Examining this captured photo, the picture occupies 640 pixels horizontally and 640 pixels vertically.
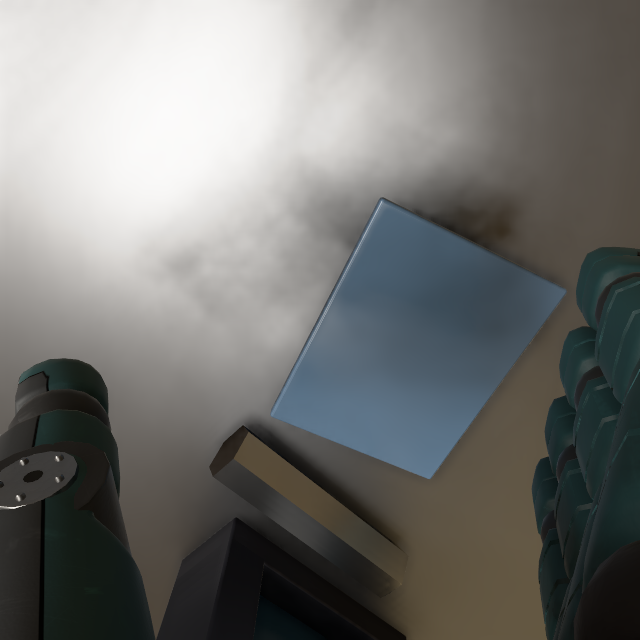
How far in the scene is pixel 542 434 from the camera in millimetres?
286

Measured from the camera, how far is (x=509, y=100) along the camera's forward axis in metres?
0.213

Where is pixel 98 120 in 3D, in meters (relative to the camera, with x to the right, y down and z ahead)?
(-0.104, -0.093, 0.218)

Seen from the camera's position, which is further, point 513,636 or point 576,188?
point 513,636

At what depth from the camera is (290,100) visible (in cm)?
21.4

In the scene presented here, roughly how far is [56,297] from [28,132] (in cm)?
8.4

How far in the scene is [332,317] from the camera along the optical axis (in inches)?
9.78

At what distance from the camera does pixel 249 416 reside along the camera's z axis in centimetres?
28.4

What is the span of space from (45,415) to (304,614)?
270 millimetres

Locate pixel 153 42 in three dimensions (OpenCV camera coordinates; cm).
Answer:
(-7.3, -12.2, 20.5)

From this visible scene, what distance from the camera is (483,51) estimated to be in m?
0.205

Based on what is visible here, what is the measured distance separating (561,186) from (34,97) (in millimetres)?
252

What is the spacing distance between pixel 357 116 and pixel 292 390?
14.8 centimetres

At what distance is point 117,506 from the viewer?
0.381 feet

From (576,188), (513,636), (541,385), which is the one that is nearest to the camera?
(576,188)

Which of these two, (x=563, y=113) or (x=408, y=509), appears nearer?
(x=563, y=113)

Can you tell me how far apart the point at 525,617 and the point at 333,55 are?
1.315 ft

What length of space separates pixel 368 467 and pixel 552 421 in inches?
5.92

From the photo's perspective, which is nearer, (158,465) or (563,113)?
(563,113)

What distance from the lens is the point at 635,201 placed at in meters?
0.230

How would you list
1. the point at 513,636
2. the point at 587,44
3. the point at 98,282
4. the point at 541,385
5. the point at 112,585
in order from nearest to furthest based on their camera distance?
the point at 112,585, the point at 587,44, the point at 98,282, the point at 541,385, the point at 513,636

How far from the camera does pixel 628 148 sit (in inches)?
8.66

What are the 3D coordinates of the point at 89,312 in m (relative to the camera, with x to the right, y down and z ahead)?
(-0.127, -0.004, 0.258)
